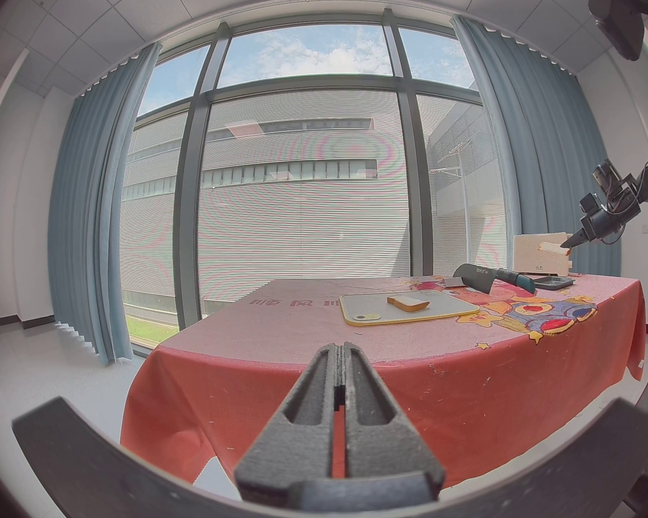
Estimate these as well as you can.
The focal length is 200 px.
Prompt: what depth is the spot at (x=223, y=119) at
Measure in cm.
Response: 118.2

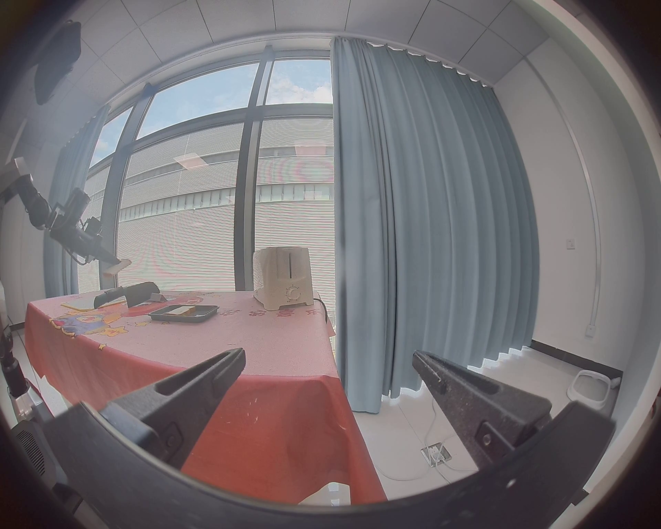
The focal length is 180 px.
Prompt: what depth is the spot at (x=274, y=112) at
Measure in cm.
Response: 101.4

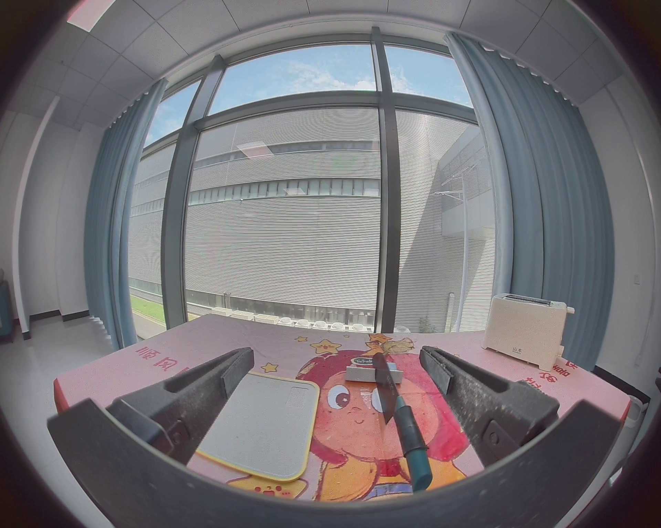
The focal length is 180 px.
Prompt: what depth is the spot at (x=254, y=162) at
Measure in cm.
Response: 99.2

